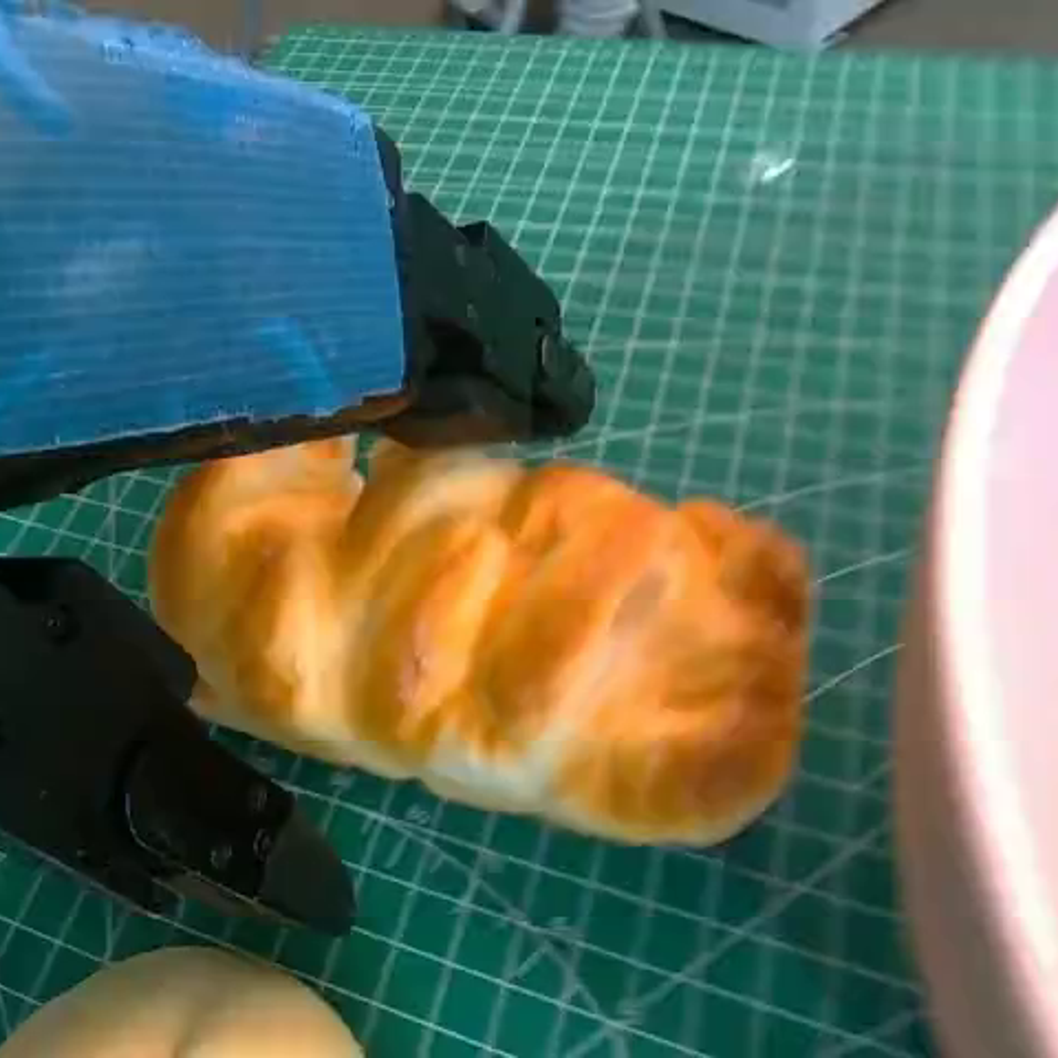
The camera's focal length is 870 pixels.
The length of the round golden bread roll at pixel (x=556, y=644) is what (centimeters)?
around 11.0 cm
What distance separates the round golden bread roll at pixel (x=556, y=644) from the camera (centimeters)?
13.0 cm from the camera.
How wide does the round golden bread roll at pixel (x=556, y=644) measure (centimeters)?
Best guess: 5.8 cm.
